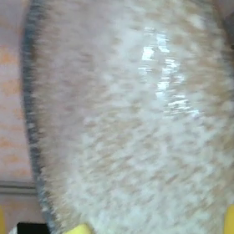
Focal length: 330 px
Is the plate at pixel (144, 142) in excess of 10 cm from the lens? Format: JSON
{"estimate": true}

Please report the distance between the lens and point (182, 79). Measure in cm. Roughly is fine. Format: JSON
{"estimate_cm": 16}

What's the camera depth reading for point (206, 199)? Measure in cm. Roughly is fine. Format: JSON
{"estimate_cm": 15}

Which is more close to camera, point (191, 154) or point (129, 149)? Format: JSON
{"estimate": "point (191, 154)"}

Estimate how far from the lens point (184, 198) is. Measure in cm. Roughly is fine. Format: JSON
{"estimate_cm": 17}

